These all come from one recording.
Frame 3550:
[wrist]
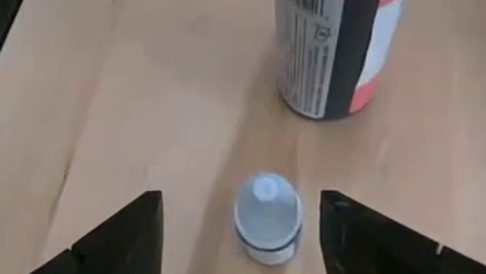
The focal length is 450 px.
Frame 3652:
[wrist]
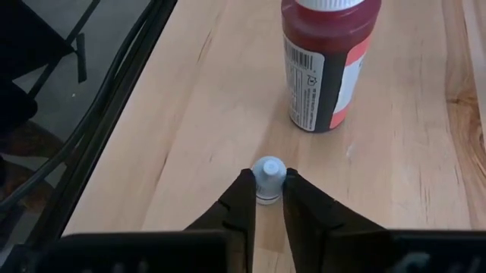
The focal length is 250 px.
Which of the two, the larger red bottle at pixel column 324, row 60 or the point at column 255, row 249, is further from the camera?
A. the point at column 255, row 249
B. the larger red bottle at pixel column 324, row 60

A. the point at column 255, row 249

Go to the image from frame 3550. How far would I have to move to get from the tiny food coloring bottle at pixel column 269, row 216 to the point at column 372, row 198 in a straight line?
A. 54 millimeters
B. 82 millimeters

A. 54 millimeters

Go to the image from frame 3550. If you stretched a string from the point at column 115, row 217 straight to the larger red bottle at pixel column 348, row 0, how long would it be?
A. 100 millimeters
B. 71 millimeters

B. 71 millimeters

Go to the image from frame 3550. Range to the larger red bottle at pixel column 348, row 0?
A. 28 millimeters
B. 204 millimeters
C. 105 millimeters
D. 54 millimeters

C. 105 millimeters

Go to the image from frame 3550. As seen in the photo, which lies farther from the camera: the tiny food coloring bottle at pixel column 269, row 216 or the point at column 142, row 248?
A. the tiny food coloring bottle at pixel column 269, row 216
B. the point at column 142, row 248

A. the tiny food coloring bottle at pixel column 269, row 216

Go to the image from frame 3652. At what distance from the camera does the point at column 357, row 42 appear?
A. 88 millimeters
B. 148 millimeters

A. 88 millimeters

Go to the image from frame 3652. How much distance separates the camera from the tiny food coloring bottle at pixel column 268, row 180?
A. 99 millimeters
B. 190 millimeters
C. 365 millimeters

A. 99 millimeters

